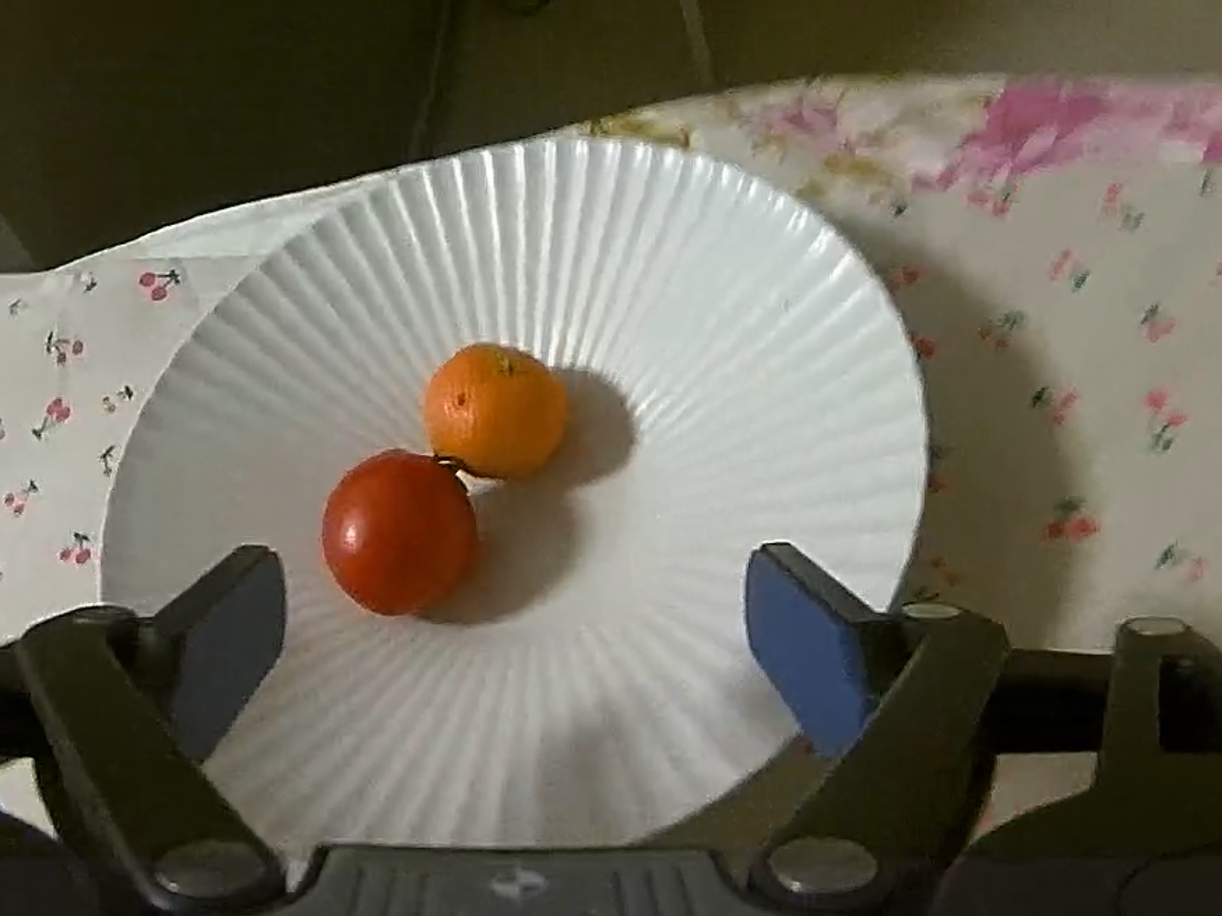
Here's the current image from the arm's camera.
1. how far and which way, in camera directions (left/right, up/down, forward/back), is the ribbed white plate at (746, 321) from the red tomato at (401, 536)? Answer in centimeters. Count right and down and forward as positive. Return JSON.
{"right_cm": 8.6, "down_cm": -5.1, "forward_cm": 2.4}
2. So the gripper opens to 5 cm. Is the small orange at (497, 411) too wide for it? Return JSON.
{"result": false}
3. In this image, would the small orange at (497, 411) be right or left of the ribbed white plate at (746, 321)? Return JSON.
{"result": "left"}
